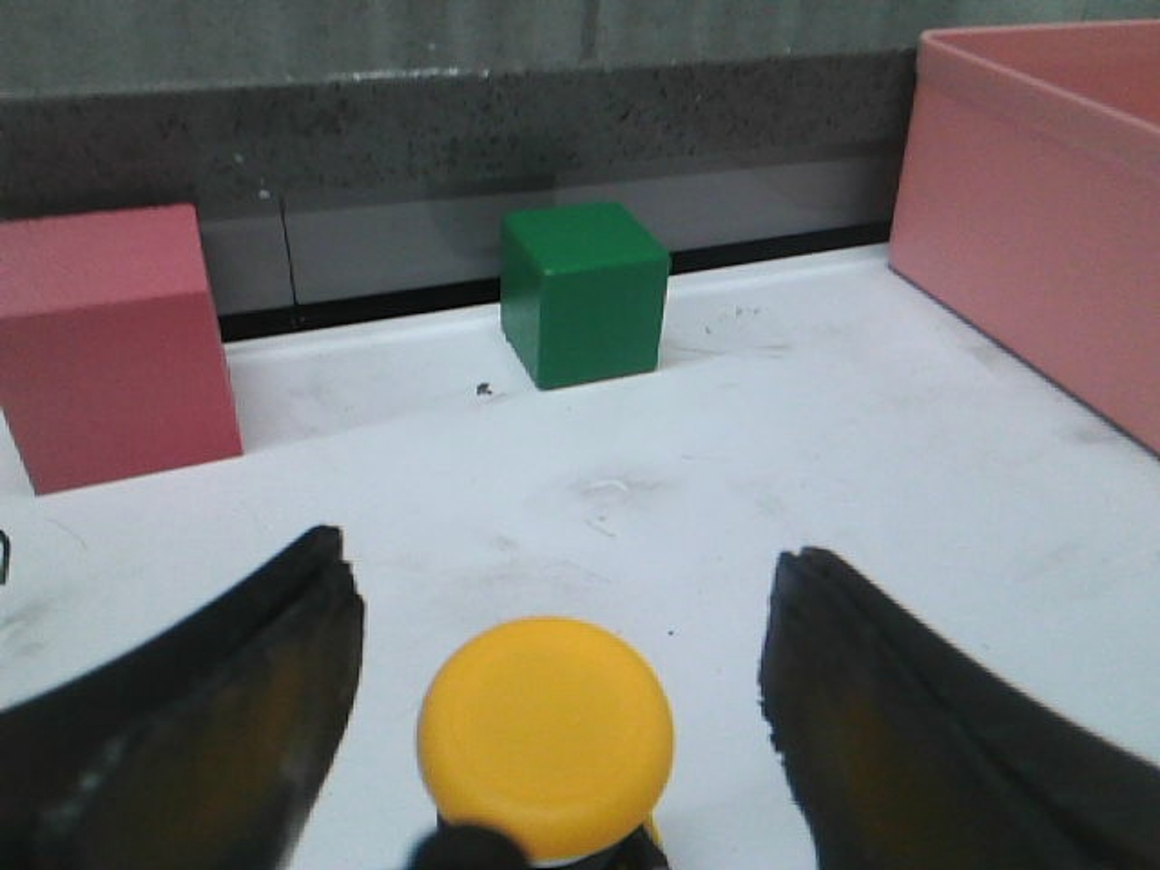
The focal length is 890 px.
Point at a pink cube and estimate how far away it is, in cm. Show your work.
Position in the image: (115, 379)
Endpoints: (81, 215), (130, 475)
Apparent size = √((130 − 81)² + (475 − 215)²) = 265 px
Real size ≈ 8.3 cm
Depth = focal length × real size / apparent size = 890 × 8.3 / 265 = 27.9 cm
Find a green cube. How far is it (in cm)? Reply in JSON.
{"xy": [586, 270], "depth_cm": 30.5}
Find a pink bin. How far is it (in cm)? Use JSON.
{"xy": [1028, 194], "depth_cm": 33.6}
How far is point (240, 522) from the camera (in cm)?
26.3
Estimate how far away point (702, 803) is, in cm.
20.0
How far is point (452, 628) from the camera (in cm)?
23.6
